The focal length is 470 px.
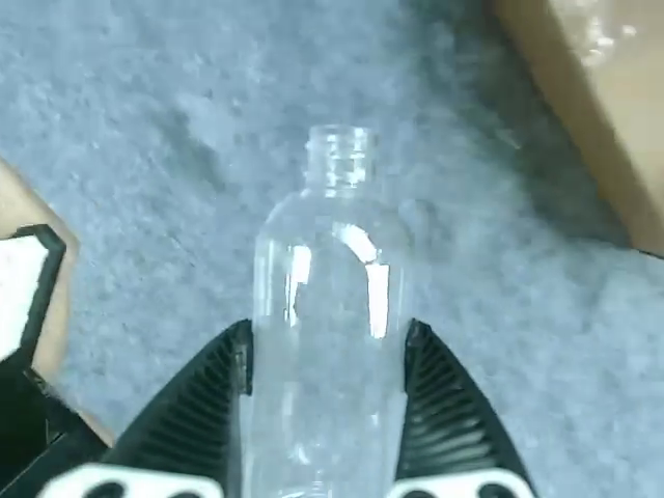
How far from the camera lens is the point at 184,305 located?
0.676 feet

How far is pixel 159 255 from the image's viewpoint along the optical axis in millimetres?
202

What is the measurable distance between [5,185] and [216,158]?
0.088 metres

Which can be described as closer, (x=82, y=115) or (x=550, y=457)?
(x=82, y=115)

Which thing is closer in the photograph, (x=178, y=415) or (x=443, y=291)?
(x=178, y=415)

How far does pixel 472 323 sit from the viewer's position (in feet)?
0.677

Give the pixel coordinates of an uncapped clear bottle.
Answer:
(330, 280)

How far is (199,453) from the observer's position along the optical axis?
0.081 metres

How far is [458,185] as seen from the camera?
0.641 ft

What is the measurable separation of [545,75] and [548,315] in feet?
0.326

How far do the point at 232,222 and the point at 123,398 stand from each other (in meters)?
0.096

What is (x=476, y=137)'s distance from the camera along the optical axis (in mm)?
192

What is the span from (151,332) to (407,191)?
12.8cm

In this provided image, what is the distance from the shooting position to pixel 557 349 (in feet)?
0.679

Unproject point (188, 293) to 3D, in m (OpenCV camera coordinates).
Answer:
(-0.068, 0.019, 0.205)

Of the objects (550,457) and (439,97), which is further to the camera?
(550,457)

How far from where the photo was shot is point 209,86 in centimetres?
18.8

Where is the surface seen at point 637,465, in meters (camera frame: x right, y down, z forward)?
(0.138, 0.102, 0.219)
